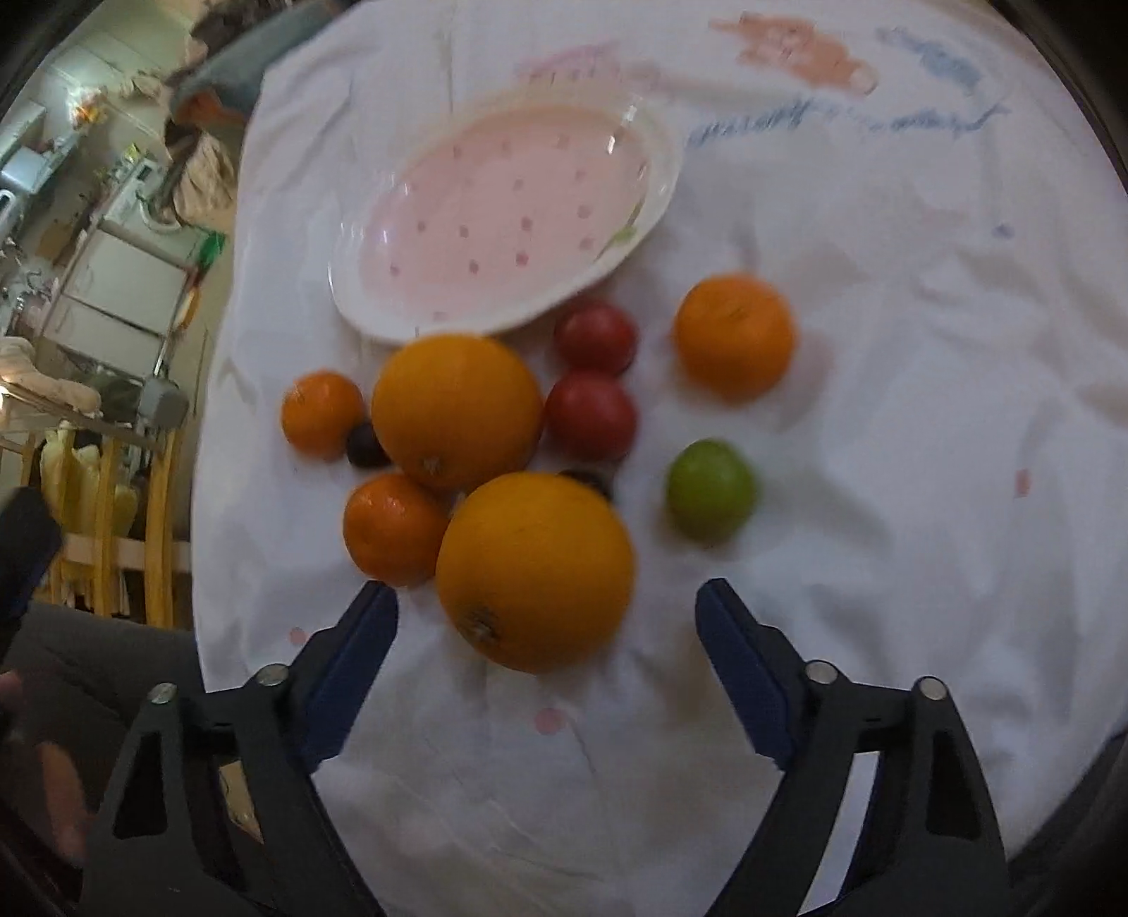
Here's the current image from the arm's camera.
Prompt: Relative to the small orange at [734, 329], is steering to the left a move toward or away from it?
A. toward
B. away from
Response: B

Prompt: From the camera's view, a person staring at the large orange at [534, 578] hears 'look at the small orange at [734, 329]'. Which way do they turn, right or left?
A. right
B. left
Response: A

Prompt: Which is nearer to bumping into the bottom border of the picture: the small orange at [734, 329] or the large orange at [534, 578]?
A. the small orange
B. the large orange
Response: B

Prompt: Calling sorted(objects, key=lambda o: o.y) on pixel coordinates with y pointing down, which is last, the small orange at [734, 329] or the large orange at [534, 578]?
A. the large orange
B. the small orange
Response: A

